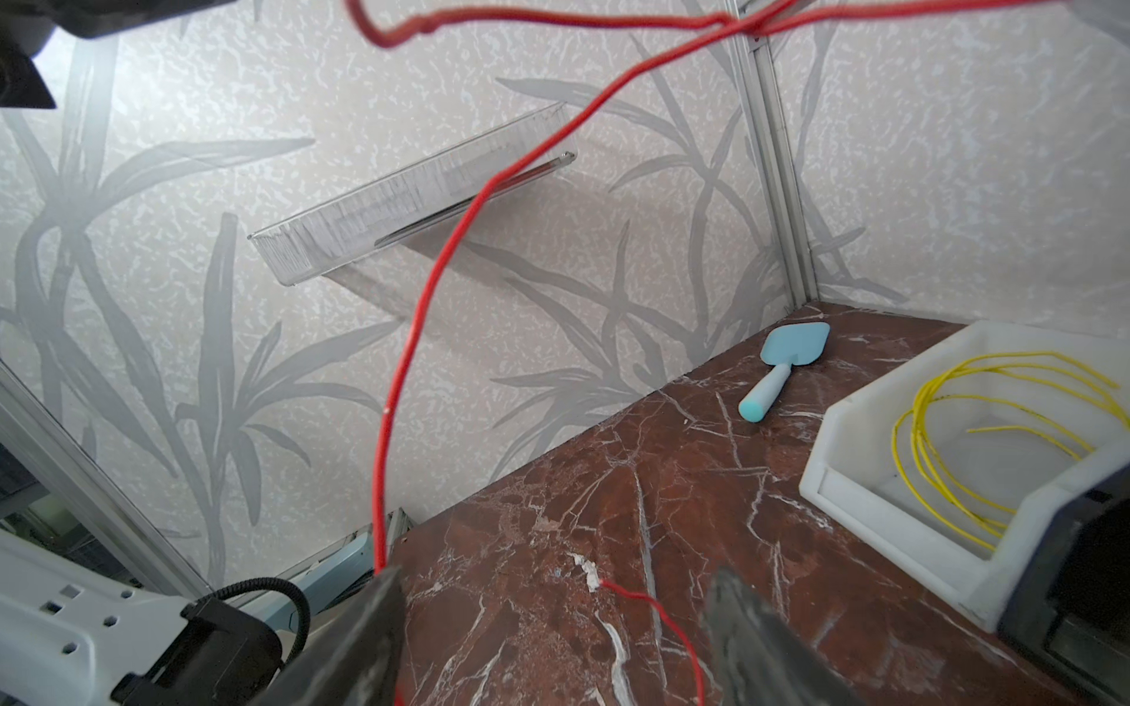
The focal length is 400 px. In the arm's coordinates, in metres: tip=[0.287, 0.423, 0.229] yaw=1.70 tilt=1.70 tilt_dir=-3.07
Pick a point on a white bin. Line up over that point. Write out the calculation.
White bin: at (1010, 466)
Spot straight below the gripper: below the picture
Offset right in the picture ≈ 0.272 m
Offset up in the picture ≈ 0.165 m
Picture right, in the arm's axes = (cos(yaw), sin(yaw)) = (cos(1.70), sin(1.70)) = (-0.129, 0.992)
Picture up, in the arm's axes = (-sin(yaw), cos(yaw)) = (-0.992, -0.129)
Move = offset right × picture right + offset up × picture up = 0.272 × (-0.129, 0.992) + 0.165 × (-0.992, -0.129) = (-0.199, 0.249) m
New position = tip + move = (0.287, 0.423) + (-0.199, 0.249) = (0.088, 0.672) m
Length of the move = √((-0.199)² + 0.249²) = 0.319 m
Lined up before the move (within 0.02 m)? 0.319 ≥ 0.02, so no
